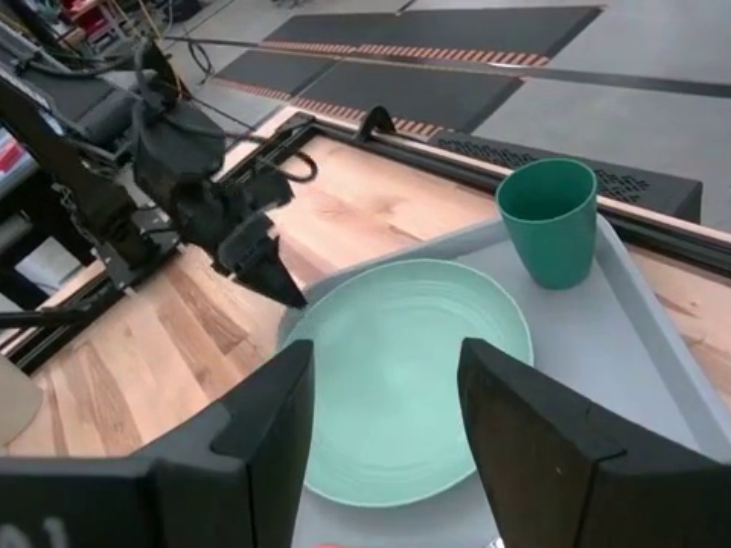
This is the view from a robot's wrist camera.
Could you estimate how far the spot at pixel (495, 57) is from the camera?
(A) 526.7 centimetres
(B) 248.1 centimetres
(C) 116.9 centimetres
(B) 248.1 centimetres
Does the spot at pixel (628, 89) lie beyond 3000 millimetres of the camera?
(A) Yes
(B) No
(B) No
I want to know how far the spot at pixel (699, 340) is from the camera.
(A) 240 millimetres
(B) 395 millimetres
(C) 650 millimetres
(B) 395 millimetres
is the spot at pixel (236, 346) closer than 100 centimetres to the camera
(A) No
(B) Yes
(B) Yes
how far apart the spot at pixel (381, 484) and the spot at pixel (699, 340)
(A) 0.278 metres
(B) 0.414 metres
(A) 0.278 metres
